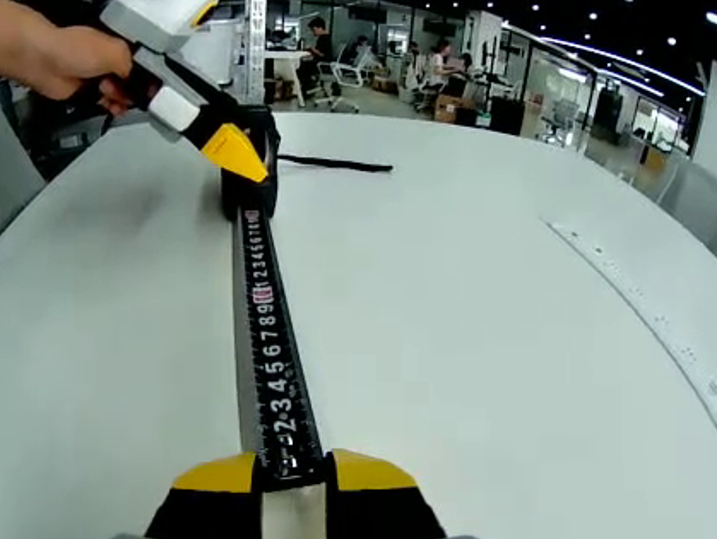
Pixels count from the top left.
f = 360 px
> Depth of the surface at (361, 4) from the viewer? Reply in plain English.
Roughly 504.7 centimetres from the viewpoint.
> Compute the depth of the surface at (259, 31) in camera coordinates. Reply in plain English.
Its depth is about 87.4 centimetres.
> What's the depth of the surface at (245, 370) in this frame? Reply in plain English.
That's 15.1 centimetres.
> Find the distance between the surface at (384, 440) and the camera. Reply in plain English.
Roughly 14.9 centimetres.
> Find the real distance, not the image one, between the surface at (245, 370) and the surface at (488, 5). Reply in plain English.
My estimate is 706.4 centimetres.
